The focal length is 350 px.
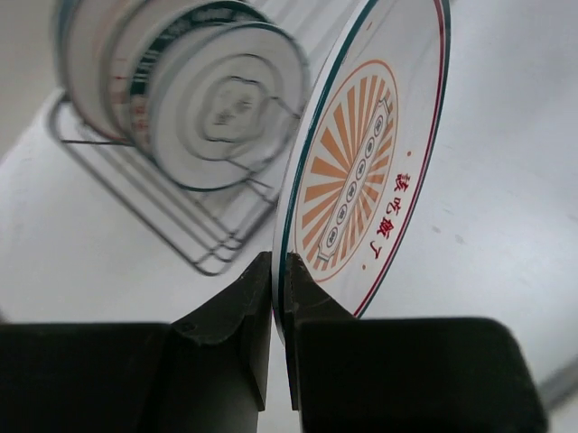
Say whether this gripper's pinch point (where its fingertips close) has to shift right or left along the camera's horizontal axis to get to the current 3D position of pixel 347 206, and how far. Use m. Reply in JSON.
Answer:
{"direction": "right", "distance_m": 0.037}

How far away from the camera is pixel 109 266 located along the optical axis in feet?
1.59

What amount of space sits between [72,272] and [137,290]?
0.10 metres

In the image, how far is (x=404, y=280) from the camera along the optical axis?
0.42 metres

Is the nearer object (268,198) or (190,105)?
(190,105)

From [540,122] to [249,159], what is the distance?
0.33m

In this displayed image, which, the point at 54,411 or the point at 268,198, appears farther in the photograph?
the point at 268,198

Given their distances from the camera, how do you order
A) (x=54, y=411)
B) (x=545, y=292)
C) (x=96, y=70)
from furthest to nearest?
(x=545, y=292) → (x=96, y=70) → (x=54, y=411)

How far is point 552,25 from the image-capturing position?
1.228 feet

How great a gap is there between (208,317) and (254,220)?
0.37 m

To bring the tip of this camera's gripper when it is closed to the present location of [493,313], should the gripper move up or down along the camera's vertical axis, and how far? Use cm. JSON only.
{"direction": "down", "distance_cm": 8.9}

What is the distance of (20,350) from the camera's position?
3.2 centimetres

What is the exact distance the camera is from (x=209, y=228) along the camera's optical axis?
456mm

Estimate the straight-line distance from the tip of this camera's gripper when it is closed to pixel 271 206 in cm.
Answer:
29.4

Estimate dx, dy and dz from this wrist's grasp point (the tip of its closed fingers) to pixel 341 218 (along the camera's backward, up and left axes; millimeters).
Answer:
(-50, 18, -34)

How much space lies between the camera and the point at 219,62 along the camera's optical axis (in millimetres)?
302

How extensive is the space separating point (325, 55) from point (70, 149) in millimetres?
365

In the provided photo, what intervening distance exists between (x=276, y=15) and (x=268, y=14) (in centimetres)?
1.0

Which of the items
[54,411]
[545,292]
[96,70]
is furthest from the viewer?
[545,292]

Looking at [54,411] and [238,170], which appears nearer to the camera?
[54,411]

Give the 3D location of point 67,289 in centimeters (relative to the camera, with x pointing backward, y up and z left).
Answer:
(-50.0, -9.7, 32.0)

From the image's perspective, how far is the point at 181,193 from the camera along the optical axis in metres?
0.46

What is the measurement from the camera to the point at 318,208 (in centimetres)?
18.2

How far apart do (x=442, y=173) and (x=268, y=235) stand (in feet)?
0.71

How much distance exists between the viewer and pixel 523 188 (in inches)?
15.30

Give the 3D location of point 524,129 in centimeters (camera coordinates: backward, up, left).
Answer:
(-38.5, 10.2, -25.6)

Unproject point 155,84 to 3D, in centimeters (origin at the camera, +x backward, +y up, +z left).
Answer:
(-28.9, 11.3, 11.2)
